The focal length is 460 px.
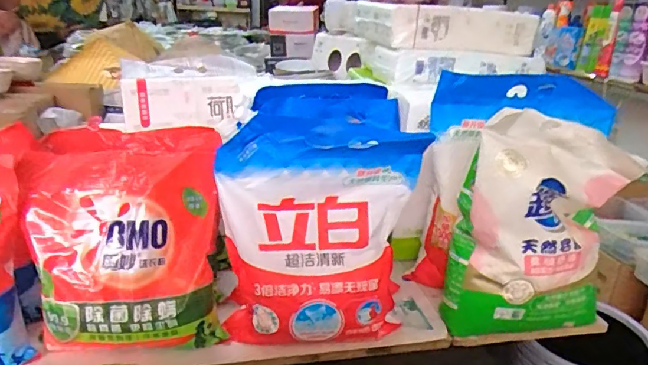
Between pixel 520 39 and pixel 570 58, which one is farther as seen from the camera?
pixel 570 58

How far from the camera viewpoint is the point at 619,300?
57.02 inches

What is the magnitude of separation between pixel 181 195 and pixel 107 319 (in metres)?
0.195

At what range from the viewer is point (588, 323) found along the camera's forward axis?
0.769 m

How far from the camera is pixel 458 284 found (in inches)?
28.51

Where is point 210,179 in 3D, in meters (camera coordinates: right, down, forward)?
(-0.173, -0.005, 0.702)

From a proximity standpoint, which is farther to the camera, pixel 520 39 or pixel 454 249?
pixel 520 39

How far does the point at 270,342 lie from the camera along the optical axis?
704mm

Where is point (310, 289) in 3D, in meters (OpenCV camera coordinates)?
(-0.019, 0.156, 0.674)

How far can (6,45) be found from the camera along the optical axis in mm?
1622

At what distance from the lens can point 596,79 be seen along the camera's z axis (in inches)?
65.62

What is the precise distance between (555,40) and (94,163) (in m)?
1.941

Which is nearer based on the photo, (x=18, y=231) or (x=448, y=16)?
(x=18, y=231)

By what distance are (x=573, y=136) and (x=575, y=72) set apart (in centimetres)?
138.0

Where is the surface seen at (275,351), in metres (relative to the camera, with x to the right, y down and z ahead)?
(-0.073, 0.257, 0.701)

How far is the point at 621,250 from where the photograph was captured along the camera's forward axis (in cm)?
146.7

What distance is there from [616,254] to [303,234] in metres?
1.253

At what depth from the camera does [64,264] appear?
0.628 meters

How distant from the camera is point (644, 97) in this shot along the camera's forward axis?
155.4 cm

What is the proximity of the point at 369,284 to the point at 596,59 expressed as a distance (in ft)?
5.153

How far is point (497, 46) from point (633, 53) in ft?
2.764

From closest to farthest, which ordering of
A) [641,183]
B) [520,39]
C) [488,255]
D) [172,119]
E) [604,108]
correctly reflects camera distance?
1. [488,255]
2. [604,108]
3. [172,119]
4. [520,39]
5. [641,183]

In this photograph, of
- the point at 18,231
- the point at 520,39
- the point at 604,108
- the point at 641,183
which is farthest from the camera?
the point at 641,183
